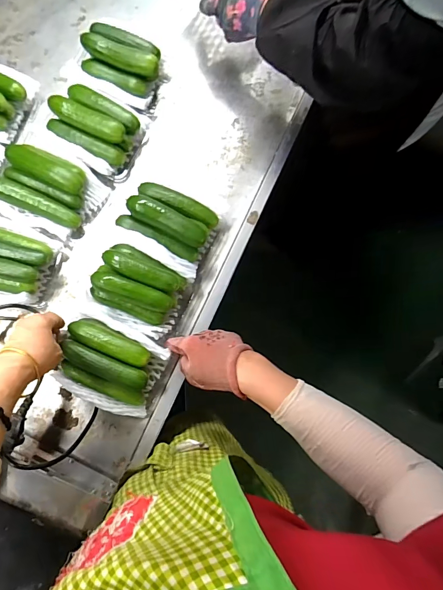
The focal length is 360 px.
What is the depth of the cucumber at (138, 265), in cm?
51.8
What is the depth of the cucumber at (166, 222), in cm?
52.8
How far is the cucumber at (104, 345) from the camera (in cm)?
50.4
